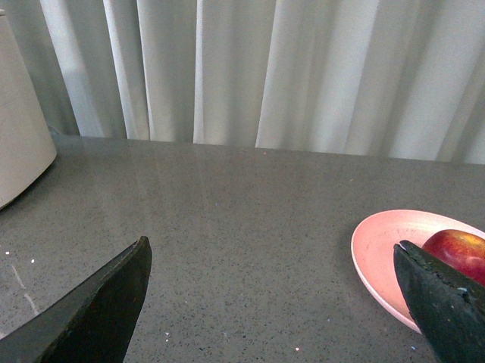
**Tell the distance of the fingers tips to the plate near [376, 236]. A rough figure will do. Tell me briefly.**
Straight-line range from the fingertips to the plate near [376, 236]: 16 inches.

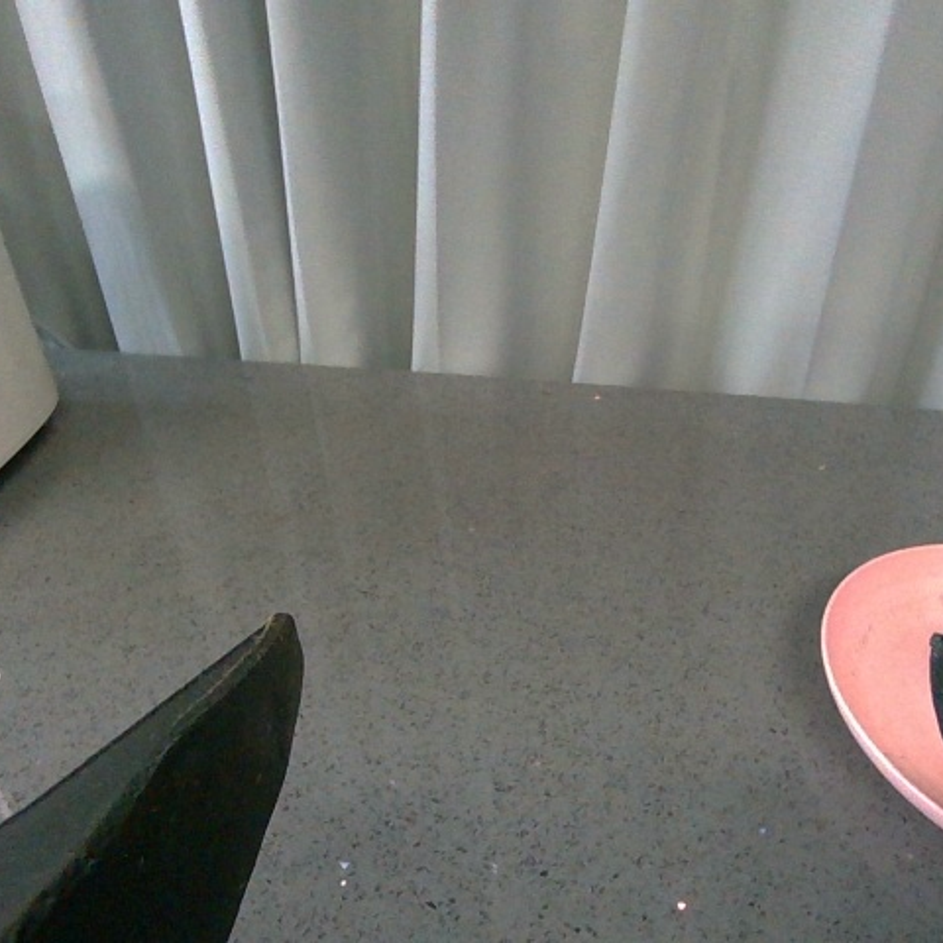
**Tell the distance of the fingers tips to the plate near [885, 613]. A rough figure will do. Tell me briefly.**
Straight-line range from the fingertips to the plate near [885, 613]: 16 inches.

